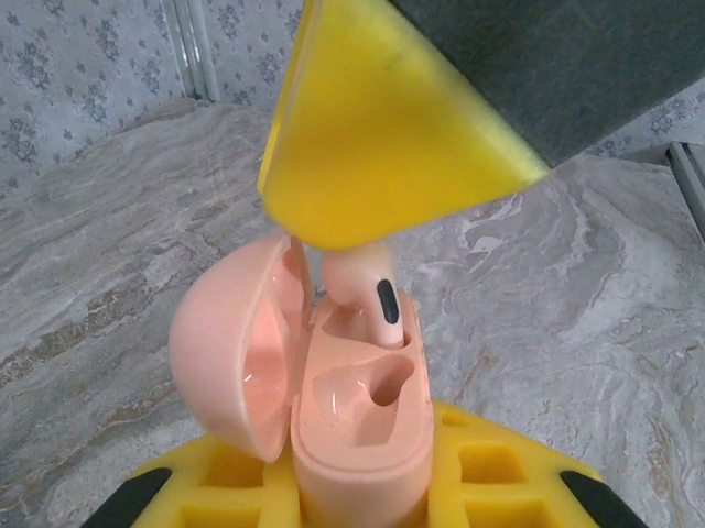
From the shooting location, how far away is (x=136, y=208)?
1.466ft

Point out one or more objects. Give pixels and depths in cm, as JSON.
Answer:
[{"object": "case", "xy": [358, 413], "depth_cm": 6.6}]

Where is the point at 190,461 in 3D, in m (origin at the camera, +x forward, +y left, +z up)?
(0.066, 0.026, -0.030)

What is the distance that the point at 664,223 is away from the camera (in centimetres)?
43.4

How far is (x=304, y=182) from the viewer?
0.062 meters

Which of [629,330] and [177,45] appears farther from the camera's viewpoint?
[177,45]

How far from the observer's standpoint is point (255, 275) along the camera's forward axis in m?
0.066

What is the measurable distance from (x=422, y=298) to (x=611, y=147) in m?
0.439

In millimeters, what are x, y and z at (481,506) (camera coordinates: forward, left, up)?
(56, -16, -32)

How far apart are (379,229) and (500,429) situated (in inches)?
1.59

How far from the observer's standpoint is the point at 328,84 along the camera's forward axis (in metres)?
0.051

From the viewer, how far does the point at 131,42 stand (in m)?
0.607

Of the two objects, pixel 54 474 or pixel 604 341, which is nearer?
pixel 54 474

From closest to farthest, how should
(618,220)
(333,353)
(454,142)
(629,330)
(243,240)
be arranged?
(454,142), (333,353), (629,330), (243,240), (618,220)

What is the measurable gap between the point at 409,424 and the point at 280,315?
26mm

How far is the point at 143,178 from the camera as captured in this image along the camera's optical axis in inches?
19.42

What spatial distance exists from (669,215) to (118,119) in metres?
0.704

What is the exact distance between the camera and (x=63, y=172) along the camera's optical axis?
0.502m
